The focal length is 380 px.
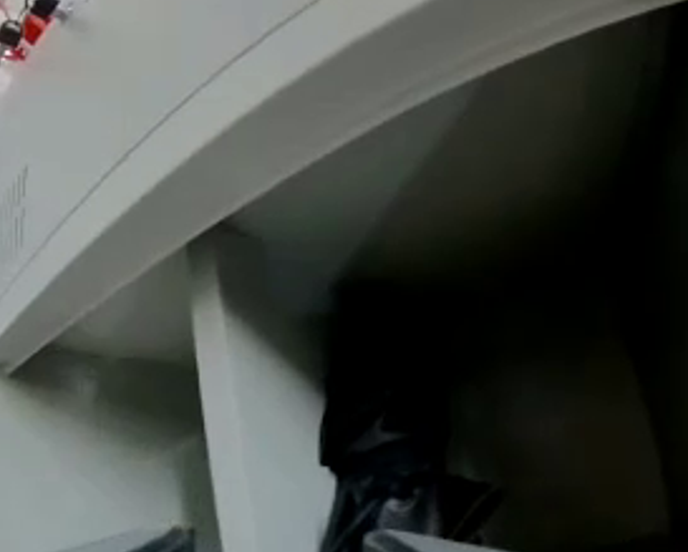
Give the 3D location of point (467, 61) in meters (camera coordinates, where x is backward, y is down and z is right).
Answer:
(-0.107, -0.061, 0.036)

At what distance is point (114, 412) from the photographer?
0.288m

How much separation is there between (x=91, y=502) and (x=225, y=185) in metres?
0.290

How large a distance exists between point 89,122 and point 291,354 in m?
0.163

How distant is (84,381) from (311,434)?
0.230 meters

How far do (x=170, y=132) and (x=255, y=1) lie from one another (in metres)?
0.058

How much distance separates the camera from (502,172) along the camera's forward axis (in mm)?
201

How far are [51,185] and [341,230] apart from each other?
166 mm

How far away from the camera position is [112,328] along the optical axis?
265 millimetres

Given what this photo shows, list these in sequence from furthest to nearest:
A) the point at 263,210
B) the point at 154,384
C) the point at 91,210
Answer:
the point at 154,384, the point at 263,210, the point at 91,210

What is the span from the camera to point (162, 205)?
13.3cm

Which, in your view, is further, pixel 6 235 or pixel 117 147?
pixel 6 235

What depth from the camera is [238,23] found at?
12.7cm

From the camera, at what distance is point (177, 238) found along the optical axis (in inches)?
5.78

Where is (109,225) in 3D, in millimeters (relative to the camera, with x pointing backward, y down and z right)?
(-136, -24, -92)

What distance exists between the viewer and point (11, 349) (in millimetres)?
195

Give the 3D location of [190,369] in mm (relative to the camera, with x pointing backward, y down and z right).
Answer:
(-372, 97, -162)

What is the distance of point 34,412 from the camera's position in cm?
22.6

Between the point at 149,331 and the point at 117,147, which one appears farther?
the point at 149,331

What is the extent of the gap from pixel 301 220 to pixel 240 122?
95 mm

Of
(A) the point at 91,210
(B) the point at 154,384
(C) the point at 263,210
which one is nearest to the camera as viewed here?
(A) the point at 91,210

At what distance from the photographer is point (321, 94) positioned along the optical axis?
11.1cm

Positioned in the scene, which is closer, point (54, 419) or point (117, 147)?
point (117, 147)
